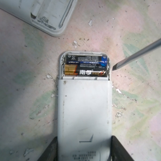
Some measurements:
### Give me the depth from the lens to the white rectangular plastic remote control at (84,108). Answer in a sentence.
Judging by eye, the white rectangular plastic remote control at (84,108) is 0.084 m from the camera.

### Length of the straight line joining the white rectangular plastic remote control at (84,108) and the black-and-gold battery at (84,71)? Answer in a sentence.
The straight-line distance between the white rectangular plastic remote control at (84,108) and the black-and-gold battery at (84,71) is 0.035 m.

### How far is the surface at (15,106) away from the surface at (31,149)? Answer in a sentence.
Between the surface at (15,106) and the surface at (31,149), the distance is 0.044 m.

